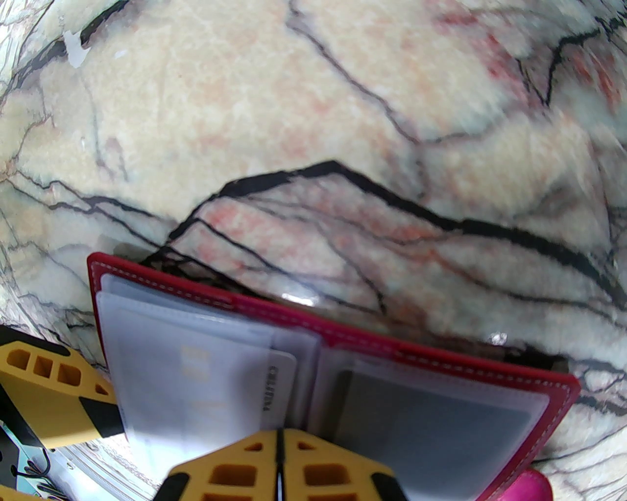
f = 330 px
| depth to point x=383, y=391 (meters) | 0.070 |
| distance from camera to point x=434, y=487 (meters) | 0.070 |
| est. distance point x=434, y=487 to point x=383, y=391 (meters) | 0.044 |
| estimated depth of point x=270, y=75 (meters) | 0.069 |
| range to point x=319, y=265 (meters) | 0.077 |
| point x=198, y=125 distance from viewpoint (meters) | 0.079 |
